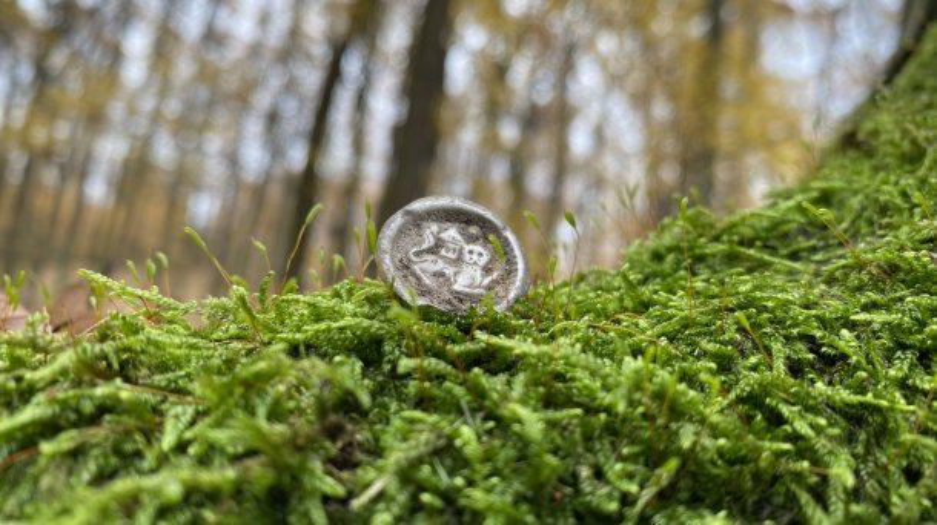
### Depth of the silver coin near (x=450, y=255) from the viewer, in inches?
3.4 inches

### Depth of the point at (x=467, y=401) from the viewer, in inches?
2.7 inches

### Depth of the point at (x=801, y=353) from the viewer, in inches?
3.2 inches

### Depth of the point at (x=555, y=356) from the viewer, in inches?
2.8 inches

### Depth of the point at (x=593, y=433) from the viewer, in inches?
2.7 inches

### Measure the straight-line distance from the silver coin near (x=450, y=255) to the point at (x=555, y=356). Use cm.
2.1 centimetres

